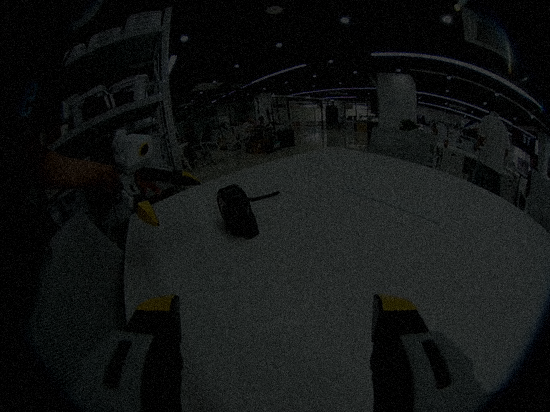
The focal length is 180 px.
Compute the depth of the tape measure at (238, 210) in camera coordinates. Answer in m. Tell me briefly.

Looks like 0.33 m.

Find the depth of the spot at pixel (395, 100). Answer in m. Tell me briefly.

The depth is 3.79 m.

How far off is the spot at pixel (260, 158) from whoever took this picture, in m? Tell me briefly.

The depth is 4.18 m.

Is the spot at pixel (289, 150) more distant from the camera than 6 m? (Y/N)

N.

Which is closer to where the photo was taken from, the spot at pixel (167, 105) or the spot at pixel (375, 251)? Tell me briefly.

The spot at pixel (375, 251) is the nearer one.

